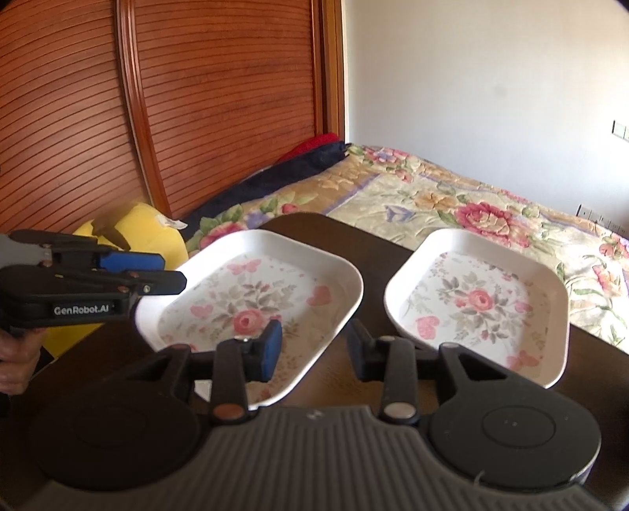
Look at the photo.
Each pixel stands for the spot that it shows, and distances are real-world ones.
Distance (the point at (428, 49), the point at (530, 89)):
67.5 centimetres
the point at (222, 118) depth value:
73.0 centimetres
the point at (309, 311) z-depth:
20.8 centimetres
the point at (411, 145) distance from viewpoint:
181.3 centimetres
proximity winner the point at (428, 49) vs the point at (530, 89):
the point at (530, 89)
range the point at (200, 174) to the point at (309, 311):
68.7 centimetres
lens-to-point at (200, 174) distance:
74.6 centimetres
